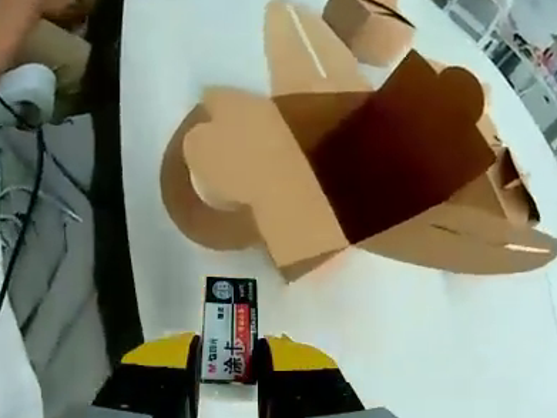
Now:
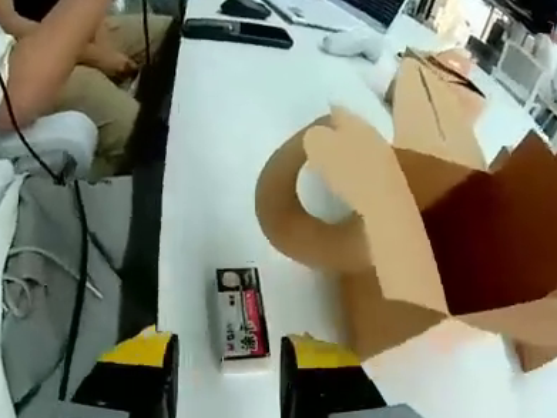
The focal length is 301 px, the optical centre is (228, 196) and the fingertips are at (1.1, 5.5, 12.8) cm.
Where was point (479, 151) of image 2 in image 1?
[363, 79]
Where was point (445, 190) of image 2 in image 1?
[335, 121]
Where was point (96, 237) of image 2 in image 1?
[66, 170]
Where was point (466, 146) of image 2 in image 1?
[348, 76]
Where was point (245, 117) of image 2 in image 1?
[184, 54]
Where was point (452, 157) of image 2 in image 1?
[336, 89]
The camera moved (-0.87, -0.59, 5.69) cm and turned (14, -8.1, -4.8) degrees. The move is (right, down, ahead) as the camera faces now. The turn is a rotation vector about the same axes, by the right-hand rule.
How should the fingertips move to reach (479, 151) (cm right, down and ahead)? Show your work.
In image 1: (363, 79)
Lens distortion: too large to triangulate
Depth ≈ 15.1 cm
Right of the camera ≈ 17.2 cm
Down from the camera ≈ -3.0 cm
From the fingertips = (right, down, depth) − fingertips = (17.2, -3.0, 15.1) − (1.1, 5.5, 12.8) = (16.1, -8.5, 2.3) cm
Between the fingers? no
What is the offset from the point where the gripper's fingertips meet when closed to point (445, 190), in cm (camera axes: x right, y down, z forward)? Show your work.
In image 1: (335, 121)
Lens distortion: too large to triangulate
Depth ≈ 15.7 cm
Right of the camera ≈ 13.9 cm
Down from the camera ≈ -0.4 cm
From the fingertips = (right, down, depth) − fingertips = (13.9, -0.4, 15.7) − (1.1, 5.5, 12.8) = (12.8, -5.9, 2.9) cm
Between the fingers? no
